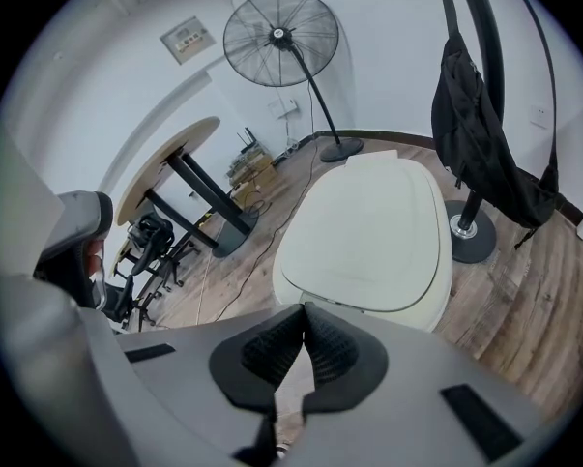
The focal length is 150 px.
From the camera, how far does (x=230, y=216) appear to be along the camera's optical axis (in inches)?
43.18

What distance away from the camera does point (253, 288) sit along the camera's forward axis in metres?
0.798

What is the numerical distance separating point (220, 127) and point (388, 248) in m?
2.148

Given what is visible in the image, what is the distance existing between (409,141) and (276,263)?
1.293 m

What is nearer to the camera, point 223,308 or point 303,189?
point 223,308

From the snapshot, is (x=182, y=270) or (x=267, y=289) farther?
(x=182, y=270)

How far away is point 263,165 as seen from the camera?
5.476 ft

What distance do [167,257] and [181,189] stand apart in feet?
3.097

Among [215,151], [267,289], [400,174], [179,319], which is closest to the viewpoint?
[400,174]

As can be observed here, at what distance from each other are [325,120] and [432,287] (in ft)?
6.632

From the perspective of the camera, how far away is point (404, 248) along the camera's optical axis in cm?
13.1

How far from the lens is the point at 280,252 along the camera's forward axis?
0.221 metres

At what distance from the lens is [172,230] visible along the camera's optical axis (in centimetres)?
149.7

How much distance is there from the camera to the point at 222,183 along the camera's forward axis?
6.086ft

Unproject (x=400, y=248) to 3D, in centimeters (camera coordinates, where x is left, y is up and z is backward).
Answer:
(-11.7, -1.7, -13.4)

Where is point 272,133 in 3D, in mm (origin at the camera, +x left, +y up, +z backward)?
(270, 1317, -1716)

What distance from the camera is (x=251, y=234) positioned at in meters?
1.143

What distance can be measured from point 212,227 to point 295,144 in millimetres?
1591

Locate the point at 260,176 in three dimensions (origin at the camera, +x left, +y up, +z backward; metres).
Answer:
(0.372, 0.677, -1.665)

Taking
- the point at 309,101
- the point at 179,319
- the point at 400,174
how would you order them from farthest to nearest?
the point at 309,101, the point at 179,319, the point at 400,174

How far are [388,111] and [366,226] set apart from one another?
1251 mm

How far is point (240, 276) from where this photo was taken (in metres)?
0.921
